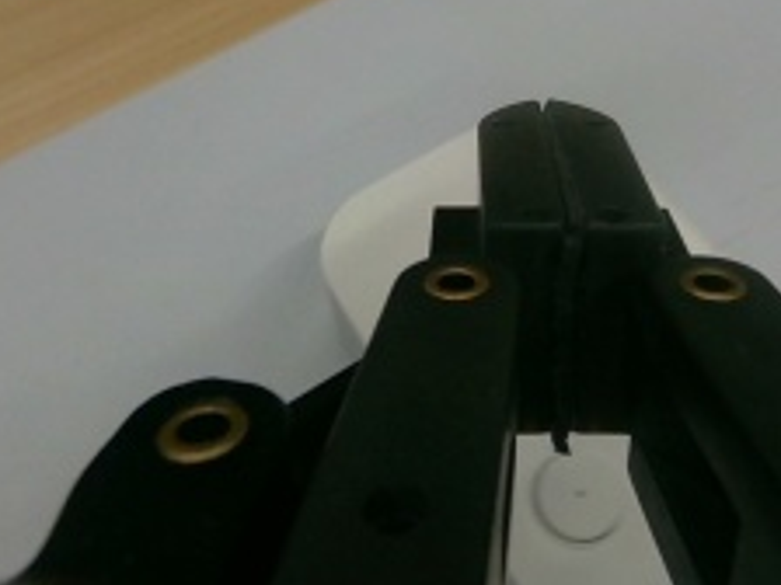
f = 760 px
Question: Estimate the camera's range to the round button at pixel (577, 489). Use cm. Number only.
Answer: 12.8

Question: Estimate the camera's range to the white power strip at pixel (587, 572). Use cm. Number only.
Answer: 12.1

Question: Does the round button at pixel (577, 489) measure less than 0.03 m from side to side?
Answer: yes

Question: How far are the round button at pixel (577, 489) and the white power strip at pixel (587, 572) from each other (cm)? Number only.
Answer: 1.3

